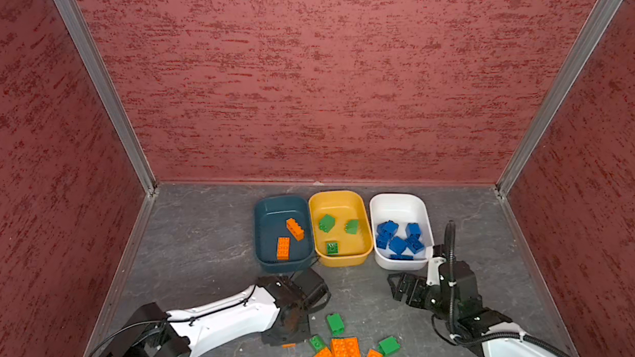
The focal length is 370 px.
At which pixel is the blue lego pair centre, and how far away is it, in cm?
(385, 231), 104.9 cm
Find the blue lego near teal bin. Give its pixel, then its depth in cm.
(398, 245), 107.0 cm
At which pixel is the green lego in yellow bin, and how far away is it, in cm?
(327, 223), 111.7 cm
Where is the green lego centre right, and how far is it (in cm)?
(336, 324), 90.5 cm
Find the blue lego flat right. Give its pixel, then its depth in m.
(382, 236), 1.066 m
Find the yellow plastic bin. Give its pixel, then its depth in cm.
(343, 236), 111.0 cm
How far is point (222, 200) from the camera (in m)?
1.207
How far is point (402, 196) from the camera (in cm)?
112.0
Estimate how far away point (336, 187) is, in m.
1.236
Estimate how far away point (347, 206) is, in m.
1.147
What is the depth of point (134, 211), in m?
1.201
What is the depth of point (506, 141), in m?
1.135
